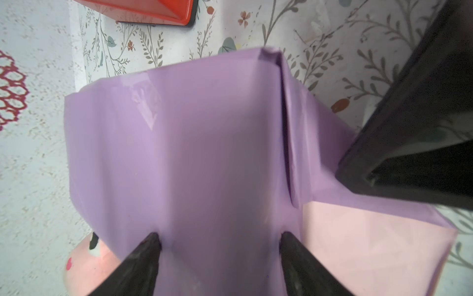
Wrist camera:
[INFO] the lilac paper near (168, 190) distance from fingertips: 4.1 centimeters
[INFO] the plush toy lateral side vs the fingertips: Left
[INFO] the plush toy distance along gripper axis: 7.8 centimeters
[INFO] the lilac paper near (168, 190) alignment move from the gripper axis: Left by 2.8 centimeters, then up by 2.9 centimeters
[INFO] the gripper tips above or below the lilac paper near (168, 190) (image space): Below
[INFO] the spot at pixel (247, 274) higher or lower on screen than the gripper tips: Lower
